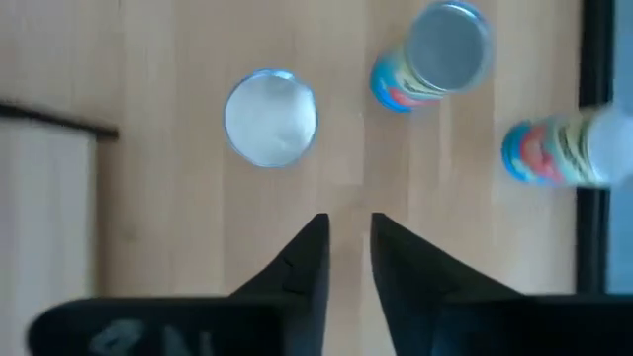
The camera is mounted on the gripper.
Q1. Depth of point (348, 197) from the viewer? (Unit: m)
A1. 0.331 m

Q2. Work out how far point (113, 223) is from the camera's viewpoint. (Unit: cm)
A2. 31.0 cm

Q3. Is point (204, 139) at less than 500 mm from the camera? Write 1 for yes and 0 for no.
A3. 1

